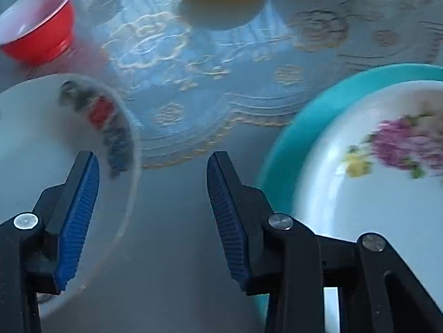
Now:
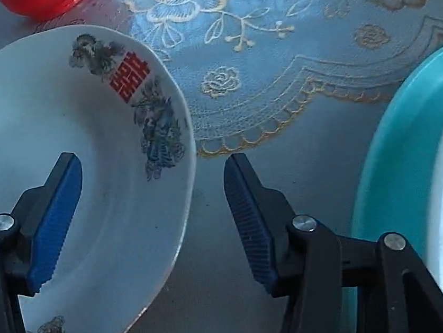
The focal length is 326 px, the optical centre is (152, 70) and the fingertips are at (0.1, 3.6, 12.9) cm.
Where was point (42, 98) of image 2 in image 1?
[36, 129]
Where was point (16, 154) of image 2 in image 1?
[16, 172]
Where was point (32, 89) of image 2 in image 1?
[29, 122]
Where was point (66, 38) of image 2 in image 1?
[55, 84]
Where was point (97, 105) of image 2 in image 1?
[77, 135]
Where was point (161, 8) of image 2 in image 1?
[129, 56]
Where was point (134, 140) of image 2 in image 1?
[103, 157]
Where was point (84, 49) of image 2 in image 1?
[69, 92]
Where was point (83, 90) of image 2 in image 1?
[67, 122]
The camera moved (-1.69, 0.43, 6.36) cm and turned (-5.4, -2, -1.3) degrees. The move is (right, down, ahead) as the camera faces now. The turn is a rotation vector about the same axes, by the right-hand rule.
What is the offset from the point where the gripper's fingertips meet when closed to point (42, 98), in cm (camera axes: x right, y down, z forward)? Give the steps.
In image 1: (36, 129)
Lens distortion: small
Corrected for the turn = (36, 129) rotated by (5.4, 2, 1.3) degrees = (49, 95)
Disparity in x = 49 − 42 = 7 px, too small to triangulate
Depth by eye ≈ 17.8 cm
Right of the camera ≈ -6.2 cm
Down from the camera ≈ 1.6 cm
Offset = (right, down, depth) − fingertips = (-6.2, 1.6, 17.8) − (0.1, 3.6, 12.9) = (-6.3, -2.0, 4.9) cm
Between the fingers? no
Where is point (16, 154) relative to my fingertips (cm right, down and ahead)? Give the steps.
In image 1: (16, 172)
Lens distortion: too large to triangulate
Depth by eye ≈ 17.2 cm
Right of the camera ≈ -7.8 cm
Down from the camera ≈ 4.8 cm
Offset = (right, down, depth) − fingertips = (-7.8, 4.8, 17.2) − (0.1, 3.6, 12.9) = (-7.9, 1.2, 4.3) cm
Between the fingers? no
